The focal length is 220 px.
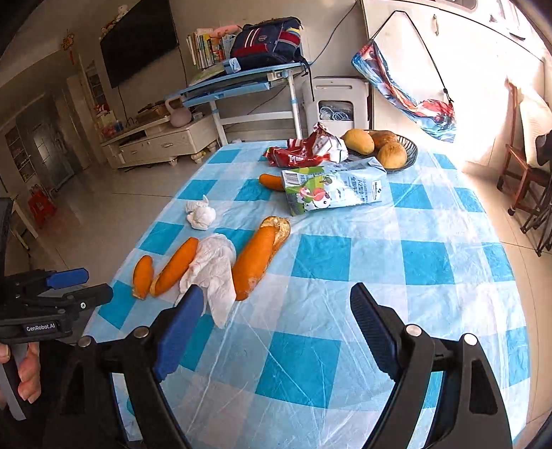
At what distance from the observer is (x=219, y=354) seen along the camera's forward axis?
0.153 m

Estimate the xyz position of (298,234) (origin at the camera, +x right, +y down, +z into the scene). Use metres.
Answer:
(0.024, 0.011, 0.241)

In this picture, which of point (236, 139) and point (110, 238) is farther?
point (236, 139)

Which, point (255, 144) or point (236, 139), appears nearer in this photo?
point (255, 144)

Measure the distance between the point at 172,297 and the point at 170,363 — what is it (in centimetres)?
15.9

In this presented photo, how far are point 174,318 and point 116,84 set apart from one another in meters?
2.794

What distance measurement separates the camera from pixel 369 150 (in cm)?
32.8

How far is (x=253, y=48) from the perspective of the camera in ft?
2.499

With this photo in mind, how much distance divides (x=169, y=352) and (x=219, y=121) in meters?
1.592

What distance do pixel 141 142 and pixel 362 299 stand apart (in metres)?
2.066

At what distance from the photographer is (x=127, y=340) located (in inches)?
2.38

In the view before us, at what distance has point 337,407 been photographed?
107 millimetres

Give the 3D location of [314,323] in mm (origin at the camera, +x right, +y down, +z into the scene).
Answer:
(32, 80, 163)

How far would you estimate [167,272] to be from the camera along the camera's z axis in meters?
0.206

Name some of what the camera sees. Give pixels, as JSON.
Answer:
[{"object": "chair", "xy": [525, 176]}]

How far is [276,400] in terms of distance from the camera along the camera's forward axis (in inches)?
4.69

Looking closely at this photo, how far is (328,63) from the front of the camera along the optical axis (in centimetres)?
105.0

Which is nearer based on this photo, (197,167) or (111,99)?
(197,167)
